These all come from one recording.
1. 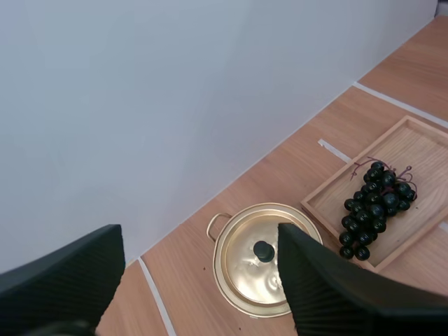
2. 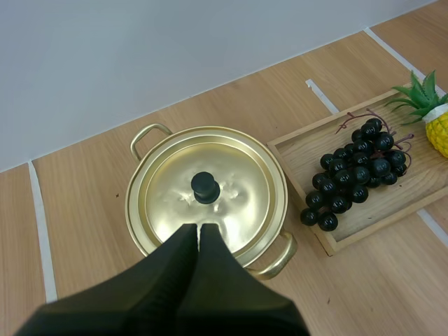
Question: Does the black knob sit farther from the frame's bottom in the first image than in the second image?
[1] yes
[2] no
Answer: [2]

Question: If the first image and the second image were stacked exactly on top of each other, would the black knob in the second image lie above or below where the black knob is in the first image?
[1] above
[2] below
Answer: [1]

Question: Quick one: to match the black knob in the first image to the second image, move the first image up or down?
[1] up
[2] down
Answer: [1]

